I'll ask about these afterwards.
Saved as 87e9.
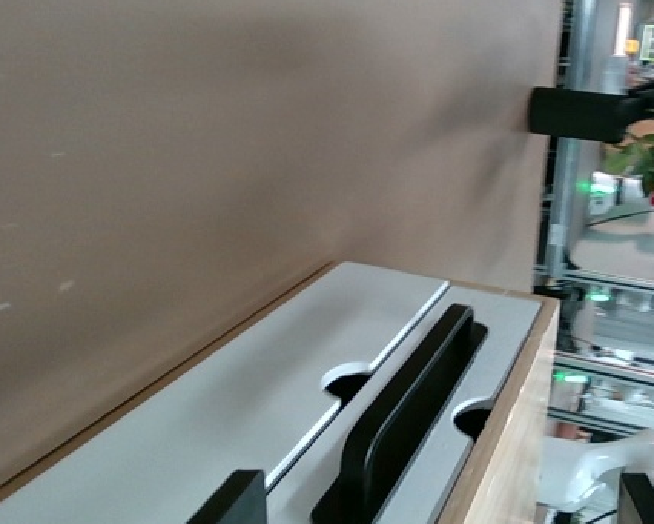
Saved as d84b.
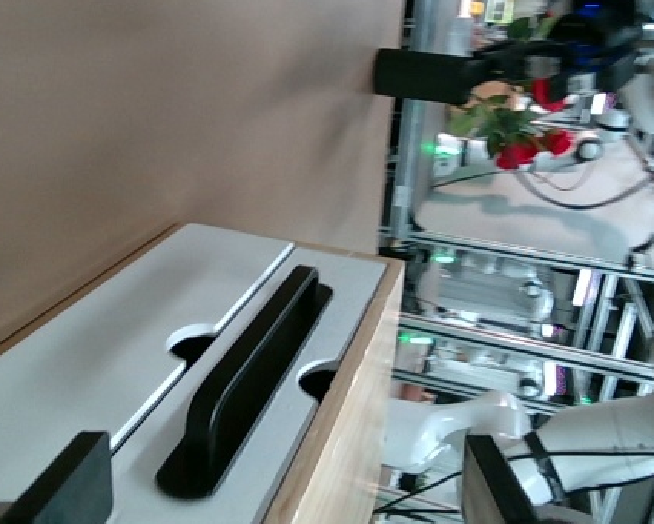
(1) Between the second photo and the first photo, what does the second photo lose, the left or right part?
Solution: left
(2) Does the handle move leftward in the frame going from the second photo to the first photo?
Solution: no
